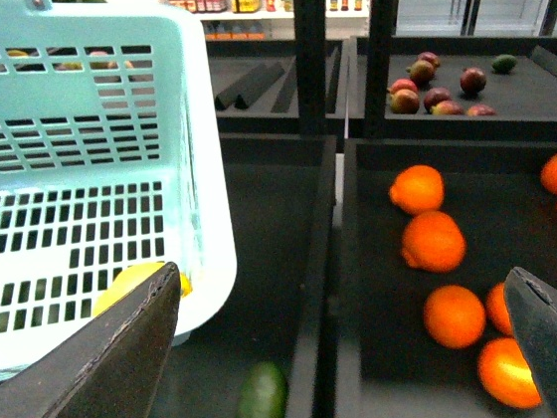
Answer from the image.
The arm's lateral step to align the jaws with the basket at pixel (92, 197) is 10 in to the left.
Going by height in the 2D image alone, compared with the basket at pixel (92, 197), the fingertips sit lower.
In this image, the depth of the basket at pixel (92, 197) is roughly 17 in.
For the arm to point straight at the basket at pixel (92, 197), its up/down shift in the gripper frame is 6 in down.
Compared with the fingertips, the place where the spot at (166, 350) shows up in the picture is lower.
